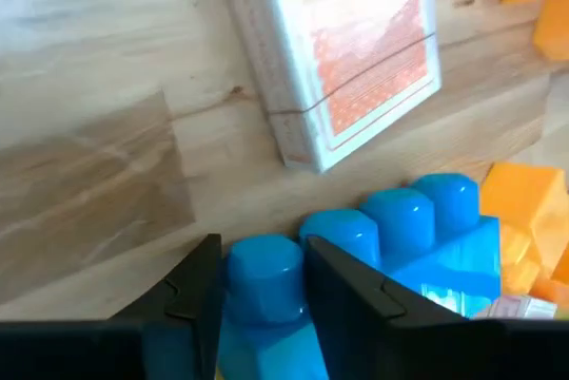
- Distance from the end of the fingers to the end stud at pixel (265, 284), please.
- around 0.7 in
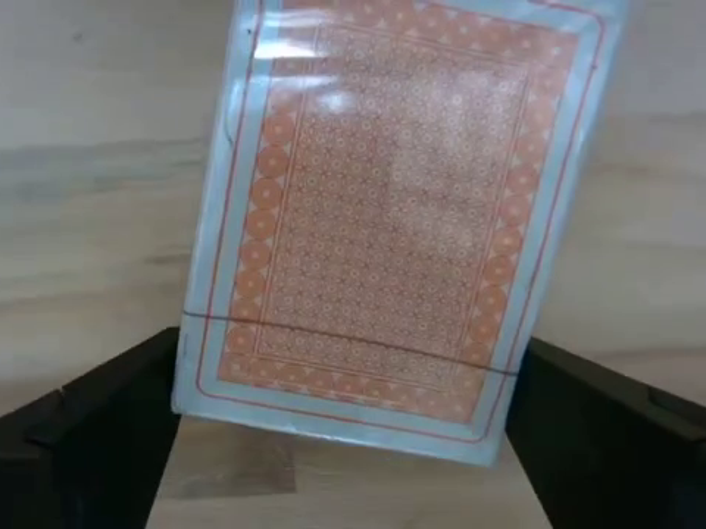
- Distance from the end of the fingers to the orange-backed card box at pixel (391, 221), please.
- around 1.5 in
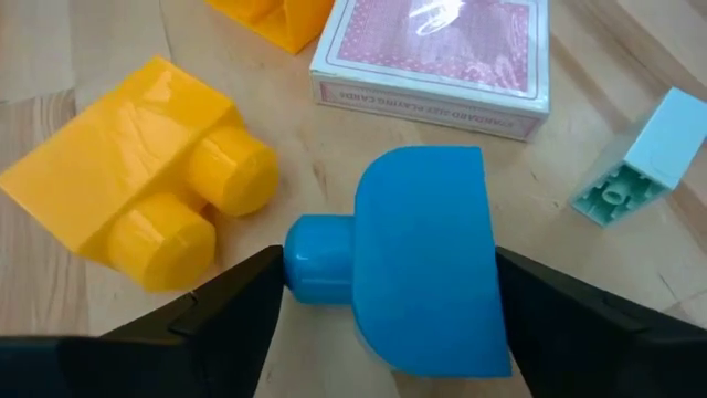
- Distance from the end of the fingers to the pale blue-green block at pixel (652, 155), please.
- around 3.4 in
